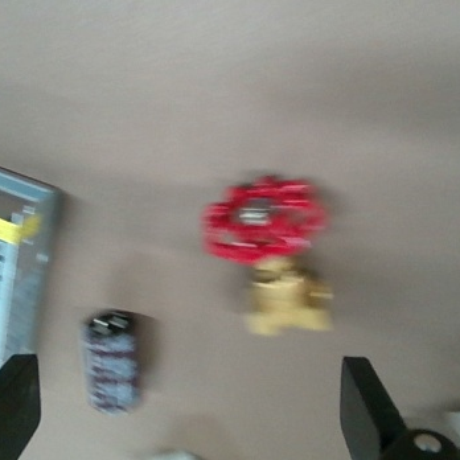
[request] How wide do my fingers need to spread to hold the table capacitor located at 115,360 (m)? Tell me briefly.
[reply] 0.027 metres wide.
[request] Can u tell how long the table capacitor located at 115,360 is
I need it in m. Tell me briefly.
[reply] Looks like 0.053 metres.
